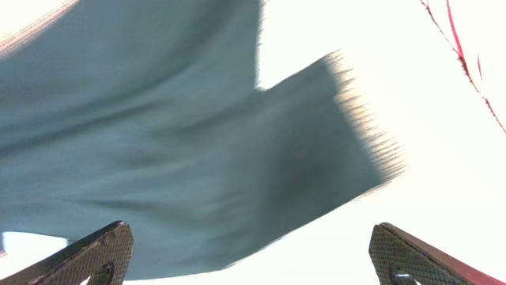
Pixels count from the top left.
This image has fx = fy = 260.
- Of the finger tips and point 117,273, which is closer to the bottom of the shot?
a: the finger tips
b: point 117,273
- b
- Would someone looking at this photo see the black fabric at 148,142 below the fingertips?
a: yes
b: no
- b
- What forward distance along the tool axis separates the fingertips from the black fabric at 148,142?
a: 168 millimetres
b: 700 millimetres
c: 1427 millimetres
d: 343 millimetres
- a
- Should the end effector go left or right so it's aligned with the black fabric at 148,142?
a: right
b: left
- b
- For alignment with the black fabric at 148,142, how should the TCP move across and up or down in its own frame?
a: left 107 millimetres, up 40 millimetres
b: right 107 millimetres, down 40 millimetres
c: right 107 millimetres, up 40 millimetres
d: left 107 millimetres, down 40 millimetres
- d
